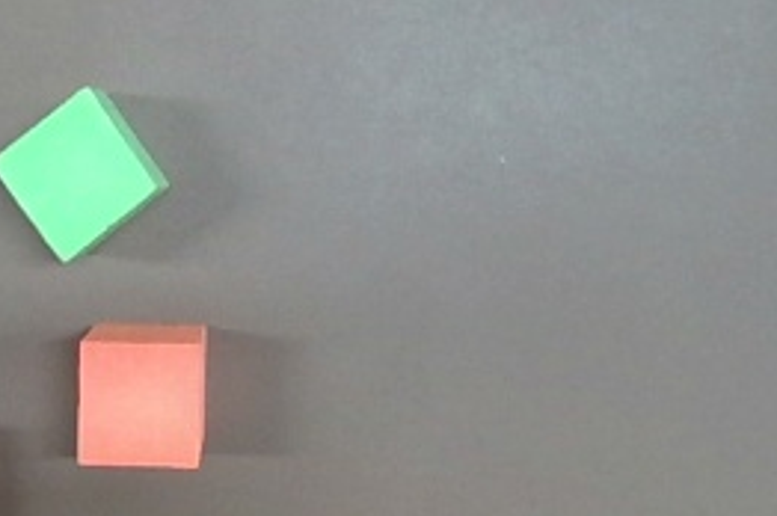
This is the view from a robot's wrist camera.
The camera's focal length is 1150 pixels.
Operator: In photo terms, if a rope tied to the green cube @ x=81, y=173 is pulled leftwards, does the green cube @ x=81, y=173 move toward the centre or away from the centre?
A. away from the centre B. toward the centre
Robot: A
Operator: Scanning this image left to right, as in English, would you reach the green cube @ x=81, y=173 after or before the centre?
A. after B. before
Robot: B
